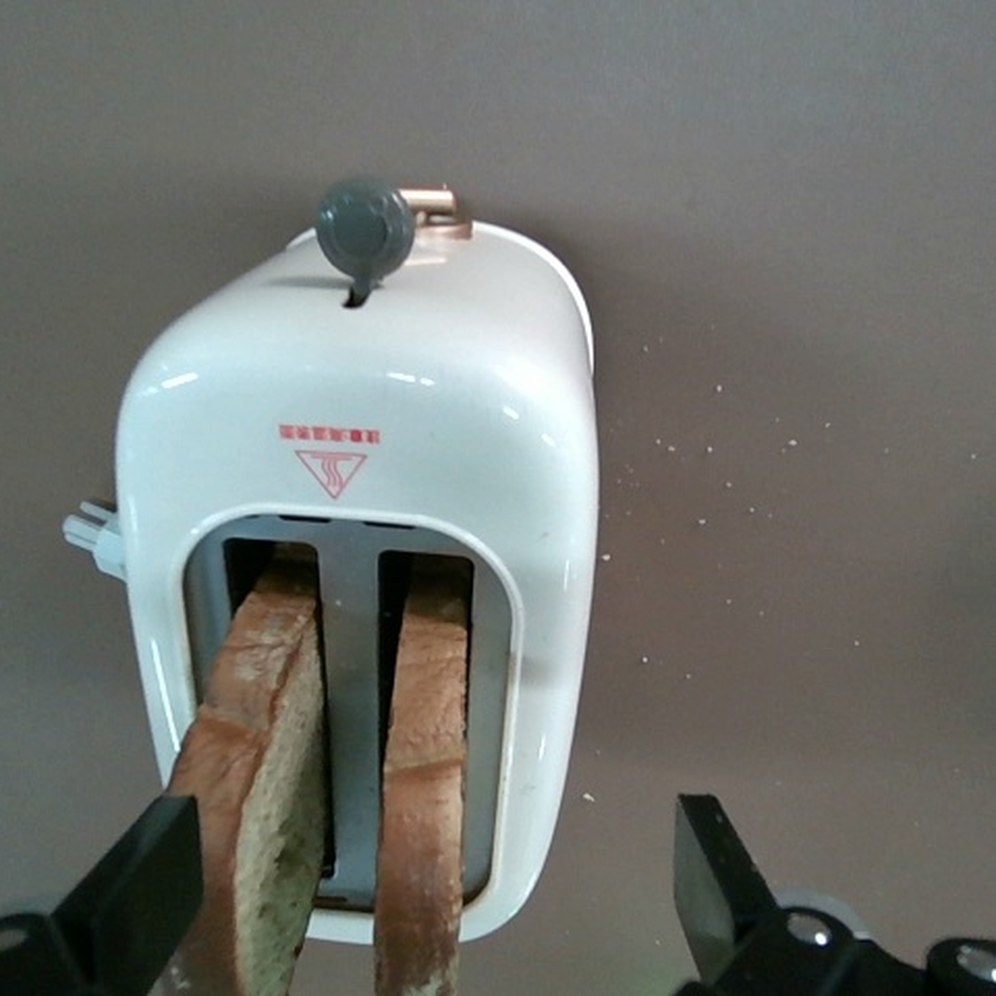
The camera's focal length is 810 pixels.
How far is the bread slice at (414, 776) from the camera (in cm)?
17.9
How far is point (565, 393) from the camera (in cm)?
19.9
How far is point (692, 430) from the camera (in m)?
0.358
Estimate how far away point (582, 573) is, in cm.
21.3
